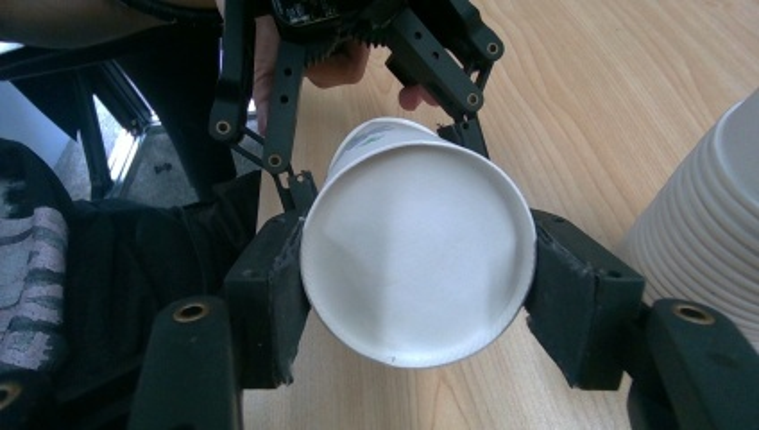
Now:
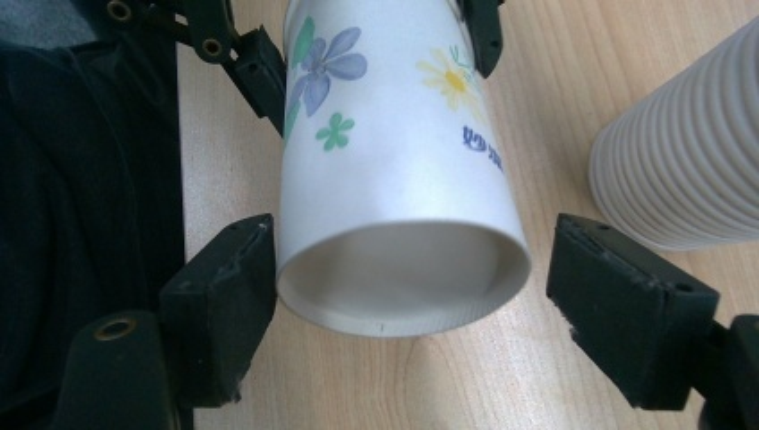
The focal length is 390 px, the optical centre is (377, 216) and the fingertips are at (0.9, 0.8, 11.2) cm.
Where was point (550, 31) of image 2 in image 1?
[554, 173]
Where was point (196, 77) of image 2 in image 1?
[267, 214]
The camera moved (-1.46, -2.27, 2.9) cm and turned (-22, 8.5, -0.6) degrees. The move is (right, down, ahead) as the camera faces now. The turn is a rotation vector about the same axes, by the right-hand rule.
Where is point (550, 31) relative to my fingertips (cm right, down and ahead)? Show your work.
Same point in image 1: (554, 173)
Lens distortion: small
Without the rotation = (554, 173) rotated by (22, -8.5, 0.6) degrees = (506, 15)
Parallax in x = 506 - 550 = -44 px
Pixels from centre = 506 - 377 = 129 px
Depth = (focal length * move right - pixels from centre * move ahead) / parallax = (390 * (-1.46) - 129 * 2.9) / (-44) = (-569.4 - 374.1) / (-44) = -943.5 / (-44) = 21.4 cm
Right of the camera = (x - centre x) * depth / focal length = (550 - 377) * 21.4 / 390 = 9.5 cm
Down from the camera = (y - centre y) * depth / focal length = (31 - 216) * 21.4 / 390 = -10.2 cm
Offset = (right, down, depth) - fingertips = (9.5, -10.2, 21.4) - (0.9, 0.8, 11.2) = (8.6, -11.0, 10.2) cm
Is that point where the fingertips would close? no
